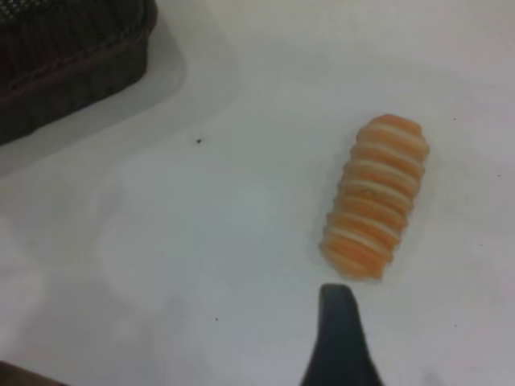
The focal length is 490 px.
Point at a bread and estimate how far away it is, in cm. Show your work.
Location: (380, 184)
Edge pixels: (349, 275), (401, 118)
Size in pixels = sqrt((401 - 349)^2 + (275 - 118)^2) = 165 px
True size ≈ 14.5 cm
Distance from the camera = focal length * true size / size in pixels = 490 * 14.5 / 165 = 43.1 cm
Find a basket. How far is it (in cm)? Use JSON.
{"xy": [58, 68], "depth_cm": 44.7}
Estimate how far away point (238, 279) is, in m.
0.429
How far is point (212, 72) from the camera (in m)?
0.516
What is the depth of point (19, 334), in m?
0.438
